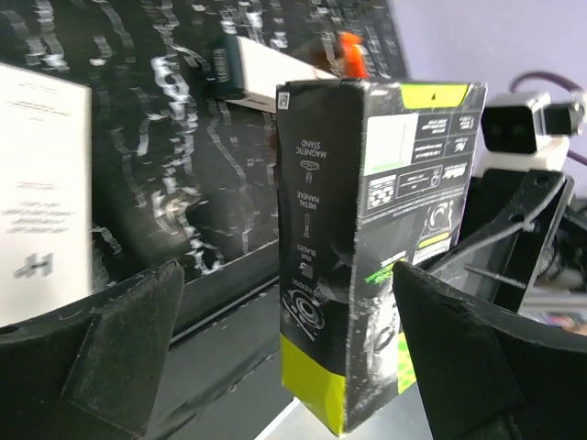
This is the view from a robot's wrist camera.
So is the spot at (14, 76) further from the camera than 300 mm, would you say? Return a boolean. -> false
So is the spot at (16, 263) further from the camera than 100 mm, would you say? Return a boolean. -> true
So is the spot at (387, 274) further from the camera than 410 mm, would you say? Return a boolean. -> false
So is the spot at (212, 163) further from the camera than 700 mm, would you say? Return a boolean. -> false
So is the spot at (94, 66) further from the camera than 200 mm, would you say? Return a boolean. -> true
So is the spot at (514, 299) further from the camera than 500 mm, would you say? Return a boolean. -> false
